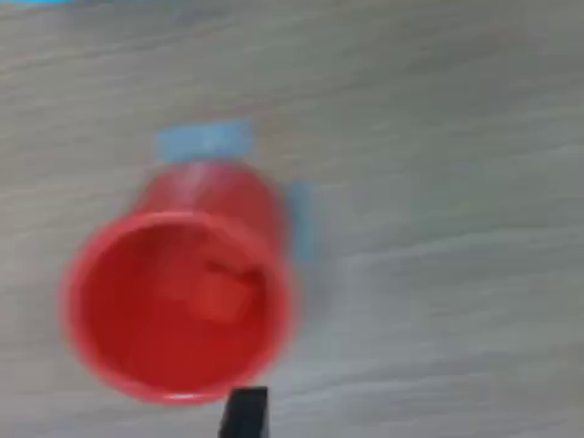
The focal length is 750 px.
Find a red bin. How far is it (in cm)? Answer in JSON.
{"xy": [180, 296], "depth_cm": 38.6}
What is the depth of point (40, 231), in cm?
38.4
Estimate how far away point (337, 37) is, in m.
0.343
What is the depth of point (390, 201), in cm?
37.5
